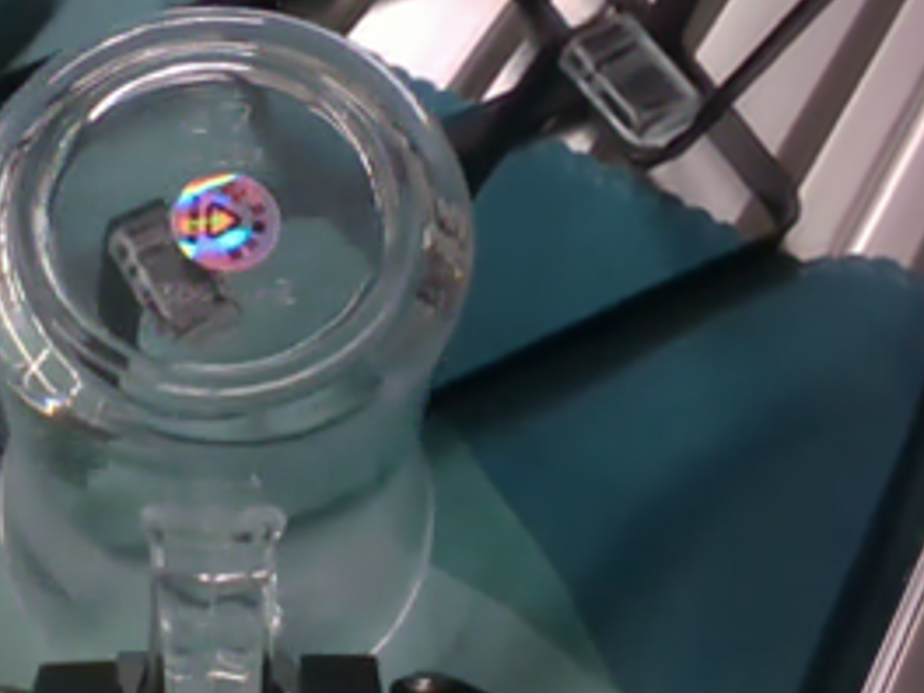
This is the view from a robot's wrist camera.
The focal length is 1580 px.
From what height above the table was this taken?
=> The camera is at 0.34 m.
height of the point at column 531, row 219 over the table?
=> Its height is 0.00 m.
